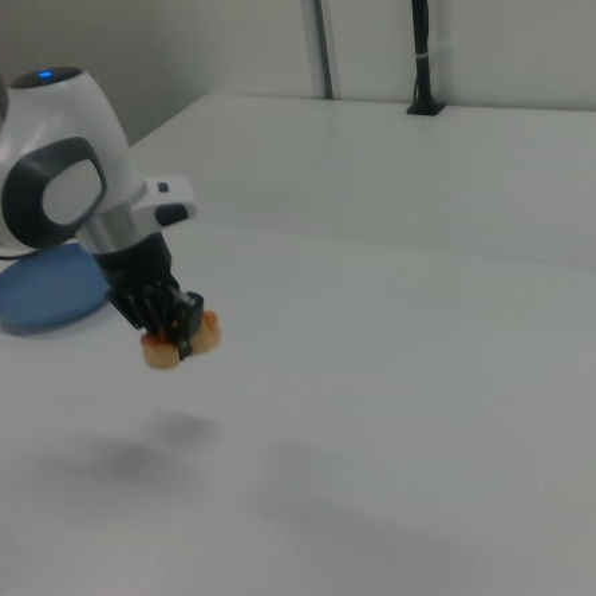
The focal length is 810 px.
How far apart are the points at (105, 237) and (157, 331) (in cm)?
16.9
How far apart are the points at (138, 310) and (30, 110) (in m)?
0.272
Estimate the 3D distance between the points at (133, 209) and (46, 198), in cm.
11.9
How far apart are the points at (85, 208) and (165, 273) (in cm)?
15.5
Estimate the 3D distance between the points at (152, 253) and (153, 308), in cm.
7.3
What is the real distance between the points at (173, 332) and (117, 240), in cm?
14.8
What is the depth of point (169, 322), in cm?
92.0
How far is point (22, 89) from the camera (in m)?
0.740
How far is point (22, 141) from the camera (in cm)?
71.6
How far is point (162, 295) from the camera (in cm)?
88.8
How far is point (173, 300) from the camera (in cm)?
90.8
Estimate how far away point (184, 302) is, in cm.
88.8
